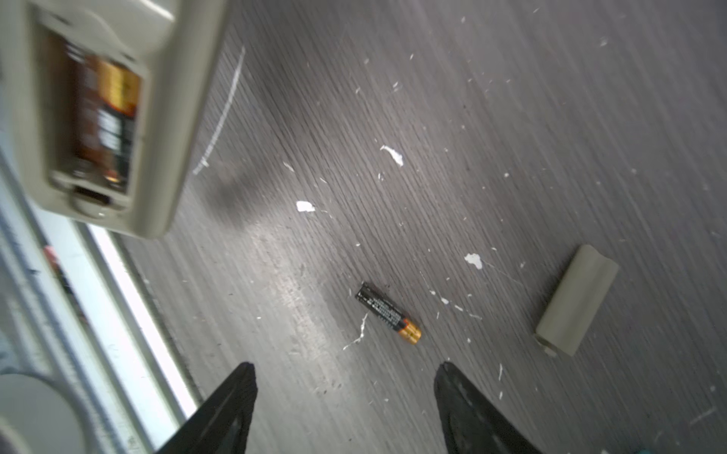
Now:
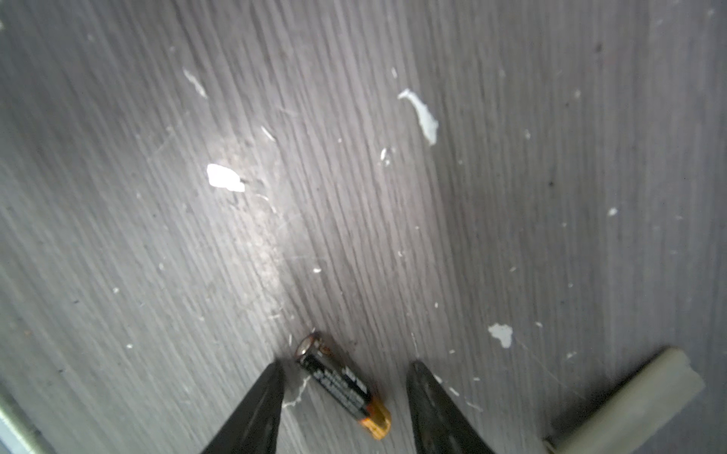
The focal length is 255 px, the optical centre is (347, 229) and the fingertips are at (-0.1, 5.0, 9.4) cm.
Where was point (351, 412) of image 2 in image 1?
[393, 325]
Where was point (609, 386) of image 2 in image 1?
[556, 280]
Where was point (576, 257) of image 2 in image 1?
[498, 203]
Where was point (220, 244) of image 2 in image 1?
[306, 242]
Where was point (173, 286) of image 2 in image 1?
[283, 272]
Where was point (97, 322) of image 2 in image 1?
[241, 305]
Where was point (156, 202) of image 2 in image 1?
[272, 226]
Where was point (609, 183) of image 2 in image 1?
[497, 161]
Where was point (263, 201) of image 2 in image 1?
[325, 213]
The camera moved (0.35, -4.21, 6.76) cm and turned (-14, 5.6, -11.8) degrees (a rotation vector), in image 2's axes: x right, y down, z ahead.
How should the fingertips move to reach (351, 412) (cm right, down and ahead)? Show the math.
Same point in image 1: (393, 325)
Lens distortion: small
With the camera's turn undone = (393, 325) rotated by (14, -5.6, 11.8) degrees = (353, 263)
Shift in y = 263 − 412 = -149 px
Pixels from centre = 263 − 229 = 34 px
Depth = (focal length × move down − pixels from centre × move ahead) ÷ shift = (255 × (-4.21) − 34 × 6.76) ÷ (-149) = (-1073.55 − 229.84) ÷ (-149) = -1303.39 ÷ (-149) = 8.7 cm
Right of the camera ≈ 0.1 cm
Down from the camera ≈ 5.9 cm
From the fingertips = (right, down, depth) − fingertips = (0.1, 5.9, 8.7) − (-0.1, 5.0, 9.4) = (0.2, 0.9, -0.7) cm
Between the fingers? yes
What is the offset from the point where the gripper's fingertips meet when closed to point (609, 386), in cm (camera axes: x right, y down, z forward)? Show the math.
Same point in image 1: (556, 280)
Lens distortion: small
With the camera's turn undone = (556, 280) rotated by (14, -5.6, 11.8) degrees = (504, 251)
Shift in y = 251 − 386 = -135 px
Pixels from centre = 251 − 229 = 22 px
Depth = (focal length × move down − pixels from centre × move ahead) ÷ shift = (255 × (-4.21) − 22 × 6.76) ÷ (-135) = (-1073.55 − 148.72) ÷ (-135) = -1222.27 ÷ (-135) = 9.1 cm
Right of the camera ≈ 9.4 cm
Down from the camera ≈ 5.2 cm
From the fingertips = (right, down, depth) − fingertips = (9.4, 5.2, 9.1) − (-0.1, 5.0, 9.4) = (9.5, 0.2, -0.3) cm
Between the fingers? no
